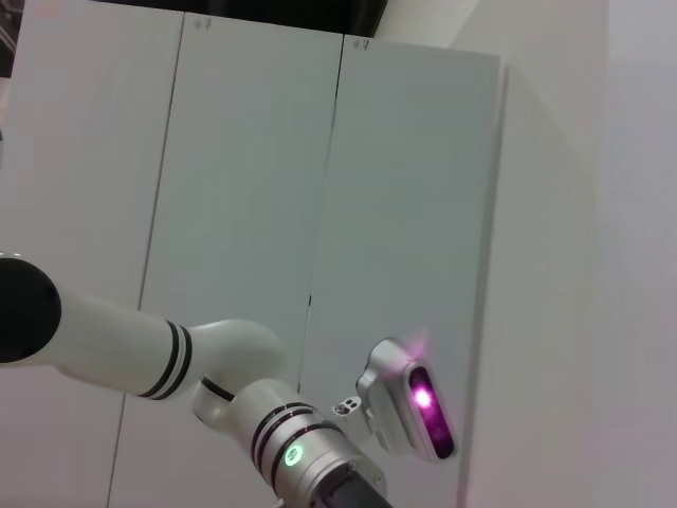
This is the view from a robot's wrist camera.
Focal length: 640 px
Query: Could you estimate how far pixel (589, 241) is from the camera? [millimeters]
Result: 1003 millimeters.
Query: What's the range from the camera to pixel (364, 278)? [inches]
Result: 58.2 inches.
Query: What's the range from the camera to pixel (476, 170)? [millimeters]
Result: 1494 millimeters.
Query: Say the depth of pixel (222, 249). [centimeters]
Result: 148.6 centimeters.
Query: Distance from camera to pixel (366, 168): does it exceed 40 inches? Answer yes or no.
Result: Yes.
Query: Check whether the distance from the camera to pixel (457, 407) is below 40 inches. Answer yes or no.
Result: No.
